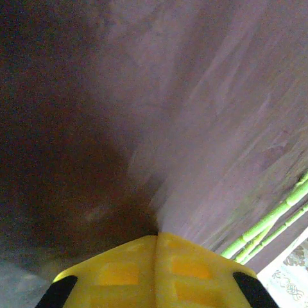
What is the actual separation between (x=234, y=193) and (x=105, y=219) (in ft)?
0.23

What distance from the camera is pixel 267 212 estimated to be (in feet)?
0.62

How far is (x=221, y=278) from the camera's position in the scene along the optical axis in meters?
0.06

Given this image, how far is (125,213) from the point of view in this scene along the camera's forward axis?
0.08 m

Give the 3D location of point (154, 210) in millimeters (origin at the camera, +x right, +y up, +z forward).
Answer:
(0, -19, 87)

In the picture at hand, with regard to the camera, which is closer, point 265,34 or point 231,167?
point 265,34

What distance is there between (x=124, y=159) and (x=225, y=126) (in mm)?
36

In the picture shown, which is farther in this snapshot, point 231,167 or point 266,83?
point 231,167

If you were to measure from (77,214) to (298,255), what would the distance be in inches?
31.44

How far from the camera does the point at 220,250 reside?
17.6 centimetres

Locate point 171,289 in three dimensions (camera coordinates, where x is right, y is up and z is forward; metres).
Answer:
(0.004, -0.031, 0.058)

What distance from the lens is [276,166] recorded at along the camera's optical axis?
13.4cm

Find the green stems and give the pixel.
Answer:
[302,193]

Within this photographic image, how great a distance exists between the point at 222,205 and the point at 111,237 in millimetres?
61

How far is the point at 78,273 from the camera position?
0.214ft

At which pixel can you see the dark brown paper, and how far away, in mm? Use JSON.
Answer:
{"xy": [231, 96], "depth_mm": 73}

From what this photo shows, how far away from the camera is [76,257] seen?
7.5 centimetres

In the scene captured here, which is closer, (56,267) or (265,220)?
(56,267)

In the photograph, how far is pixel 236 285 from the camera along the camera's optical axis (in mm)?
58
